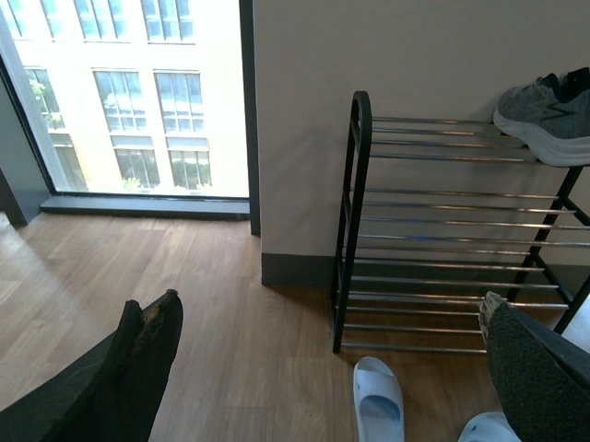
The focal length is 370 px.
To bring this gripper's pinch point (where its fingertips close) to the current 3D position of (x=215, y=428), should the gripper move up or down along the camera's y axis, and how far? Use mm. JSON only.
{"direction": "down", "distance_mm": 354}

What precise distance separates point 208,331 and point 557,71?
32.70 inches

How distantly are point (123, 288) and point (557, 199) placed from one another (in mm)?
1030

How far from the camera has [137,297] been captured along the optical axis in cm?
94.5

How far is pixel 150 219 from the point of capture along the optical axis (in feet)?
4.16

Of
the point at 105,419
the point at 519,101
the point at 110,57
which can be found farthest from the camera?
the point at 110,57

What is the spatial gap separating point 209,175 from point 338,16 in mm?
926

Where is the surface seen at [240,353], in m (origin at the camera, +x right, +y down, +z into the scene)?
(-0.118, 0.276, 0.798)

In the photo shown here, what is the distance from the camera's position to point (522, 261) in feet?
2.83

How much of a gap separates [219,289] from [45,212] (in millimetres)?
820

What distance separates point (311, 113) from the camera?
2.193ft

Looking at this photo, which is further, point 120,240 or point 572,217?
point 120,240

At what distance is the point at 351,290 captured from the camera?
36.89 inches

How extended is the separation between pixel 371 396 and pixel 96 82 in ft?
4.08

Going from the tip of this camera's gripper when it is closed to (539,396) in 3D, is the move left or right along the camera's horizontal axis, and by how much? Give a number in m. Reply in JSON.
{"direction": "right", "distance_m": 0.042}

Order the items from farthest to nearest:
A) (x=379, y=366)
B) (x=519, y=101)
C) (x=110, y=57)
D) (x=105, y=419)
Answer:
(x=110, y=57) → (x=379, y=366) → (x=519, y=101) → (x=105, y=419)

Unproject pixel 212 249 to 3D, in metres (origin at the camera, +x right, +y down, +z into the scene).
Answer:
(-0.247, 0.069, 1.111)

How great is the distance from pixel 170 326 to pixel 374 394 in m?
0.68

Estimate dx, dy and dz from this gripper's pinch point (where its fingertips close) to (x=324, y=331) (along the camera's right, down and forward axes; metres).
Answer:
(0.061, 0.219, 0.742)

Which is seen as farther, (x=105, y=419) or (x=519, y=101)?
(x=519, y=101)

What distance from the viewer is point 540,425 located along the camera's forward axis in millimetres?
76

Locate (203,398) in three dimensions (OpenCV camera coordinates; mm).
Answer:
(-180, 339, 721)

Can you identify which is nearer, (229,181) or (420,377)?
(420,377)

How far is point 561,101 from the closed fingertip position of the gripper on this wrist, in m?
0.56

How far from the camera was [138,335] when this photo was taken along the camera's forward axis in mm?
77

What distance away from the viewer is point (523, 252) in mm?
839

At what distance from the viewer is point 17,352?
32.10 inches
